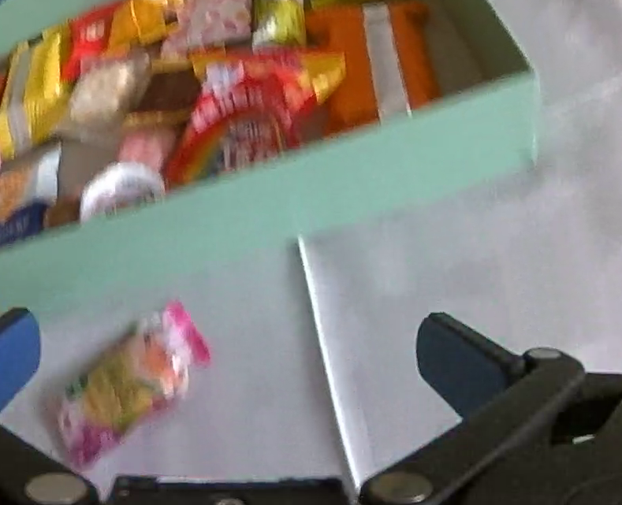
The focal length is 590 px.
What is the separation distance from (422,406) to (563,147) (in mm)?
133

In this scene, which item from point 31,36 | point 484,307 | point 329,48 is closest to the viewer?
point 484,307

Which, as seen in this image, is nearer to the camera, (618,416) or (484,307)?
(618,416)

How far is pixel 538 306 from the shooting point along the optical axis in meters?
0.225

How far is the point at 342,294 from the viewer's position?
252mm

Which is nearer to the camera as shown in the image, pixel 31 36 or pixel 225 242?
pixel 225 242

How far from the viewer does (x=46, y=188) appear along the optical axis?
307mm

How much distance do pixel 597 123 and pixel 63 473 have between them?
0.269 meters

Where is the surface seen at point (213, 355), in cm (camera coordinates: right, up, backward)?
(-4.2, -4.6, -25.3)

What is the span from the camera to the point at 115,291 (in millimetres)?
278

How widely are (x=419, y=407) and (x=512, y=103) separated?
123 mm

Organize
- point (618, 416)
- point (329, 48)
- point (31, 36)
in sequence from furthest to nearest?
point (31, 36) > point (329, 48) > point (618, 416)

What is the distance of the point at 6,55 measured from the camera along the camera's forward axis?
399 millimetres

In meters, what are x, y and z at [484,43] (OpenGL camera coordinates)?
(0.084, 0.095, -0.256)

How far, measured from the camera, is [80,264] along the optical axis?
253 mm

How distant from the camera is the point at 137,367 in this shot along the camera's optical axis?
0.820 feet

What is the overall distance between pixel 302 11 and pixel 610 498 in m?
0.308

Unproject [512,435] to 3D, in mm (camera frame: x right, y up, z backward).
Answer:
(26, -24, -70)

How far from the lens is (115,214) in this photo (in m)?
0.229

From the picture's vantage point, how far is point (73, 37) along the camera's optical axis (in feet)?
1.195

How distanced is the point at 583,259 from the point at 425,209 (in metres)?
0.075

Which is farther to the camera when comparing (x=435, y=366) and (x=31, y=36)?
(x=31, y=36)

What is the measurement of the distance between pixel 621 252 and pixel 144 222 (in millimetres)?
201
